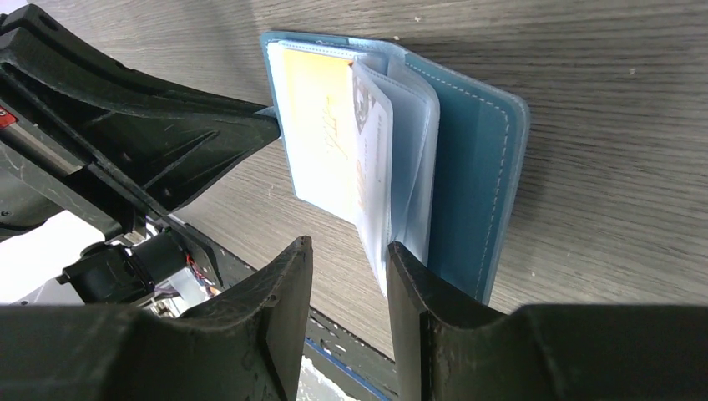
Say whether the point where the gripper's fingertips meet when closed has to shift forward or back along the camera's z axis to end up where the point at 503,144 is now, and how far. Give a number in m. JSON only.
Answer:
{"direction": "back", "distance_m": 0.040}

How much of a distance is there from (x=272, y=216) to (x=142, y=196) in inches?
4.82

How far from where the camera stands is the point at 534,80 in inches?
4.50

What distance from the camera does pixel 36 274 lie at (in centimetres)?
66.2

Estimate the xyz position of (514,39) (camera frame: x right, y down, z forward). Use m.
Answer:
(0.050, -0.051, 0.113)

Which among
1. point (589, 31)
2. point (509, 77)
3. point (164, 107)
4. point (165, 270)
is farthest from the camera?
point (165, 270)

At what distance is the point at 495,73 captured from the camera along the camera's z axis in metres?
0.122

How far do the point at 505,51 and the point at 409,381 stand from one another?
103 millimetres

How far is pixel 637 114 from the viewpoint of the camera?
0.101 m

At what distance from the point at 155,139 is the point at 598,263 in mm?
205

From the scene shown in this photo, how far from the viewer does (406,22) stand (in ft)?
0.442

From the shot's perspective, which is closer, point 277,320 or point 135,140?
point 277,320

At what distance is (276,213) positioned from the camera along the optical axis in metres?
0.289

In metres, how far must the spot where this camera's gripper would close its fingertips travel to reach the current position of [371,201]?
0.020

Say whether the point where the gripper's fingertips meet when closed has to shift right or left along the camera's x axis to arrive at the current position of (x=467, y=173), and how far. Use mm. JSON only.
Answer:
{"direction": "right", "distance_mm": 41}

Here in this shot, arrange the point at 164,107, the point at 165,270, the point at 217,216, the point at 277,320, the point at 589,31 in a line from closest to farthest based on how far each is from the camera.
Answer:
the point at 277,320 → the point at 589,31 → the point at 164,107 → the point at 217,216 → the point at 165,270

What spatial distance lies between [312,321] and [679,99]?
31.9 cm

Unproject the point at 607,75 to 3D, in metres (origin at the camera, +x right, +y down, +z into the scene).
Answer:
(0.071, -0.036, 0.101)

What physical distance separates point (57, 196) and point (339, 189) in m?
0.130

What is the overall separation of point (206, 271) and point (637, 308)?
0.538 m

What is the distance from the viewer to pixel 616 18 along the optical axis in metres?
0.094

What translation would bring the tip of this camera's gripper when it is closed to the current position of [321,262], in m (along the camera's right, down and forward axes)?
(-0.023, 0.030, 0.128)

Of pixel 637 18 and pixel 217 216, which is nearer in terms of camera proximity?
pixel 637 18

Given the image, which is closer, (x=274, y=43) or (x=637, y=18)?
(x=637, y=18)

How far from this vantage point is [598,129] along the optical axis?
0.358 ft

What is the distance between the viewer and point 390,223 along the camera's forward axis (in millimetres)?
139

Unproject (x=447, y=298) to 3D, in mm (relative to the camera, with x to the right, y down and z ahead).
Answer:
(21, 22, 82)
